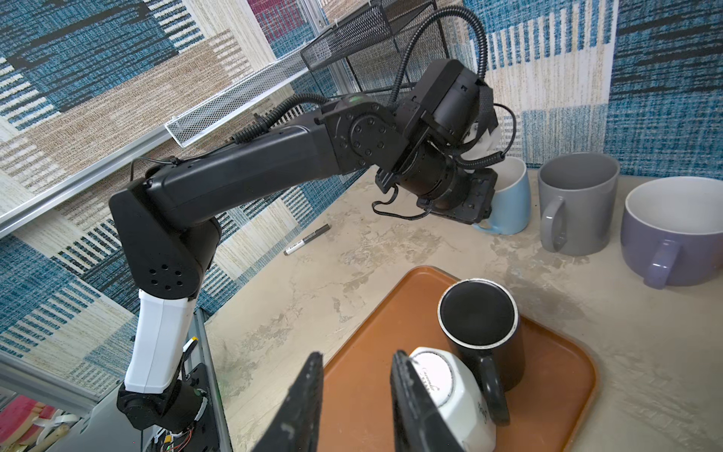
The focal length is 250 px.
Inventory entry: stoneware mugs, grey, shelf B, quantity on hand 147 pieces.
> Say how the jaws should travel, in their own frame, to arrive at the white mug at (441,387). A rough figure will do.
right 76 mm; down 134 mm; forward 76 mm
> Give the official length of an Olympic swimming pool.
An Olympic swimming pool is 50 metres long.
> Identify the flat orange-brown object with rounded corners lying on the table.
It is a tray.
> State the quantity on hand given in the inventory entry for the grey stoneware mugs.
The quantity on hand is 147 pieces.
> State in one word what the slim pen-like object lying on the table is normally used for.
Writing
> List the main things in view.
robot arm, mugs, tray, marker, table, patterned fabric, wire mesh basket, gripper fingers
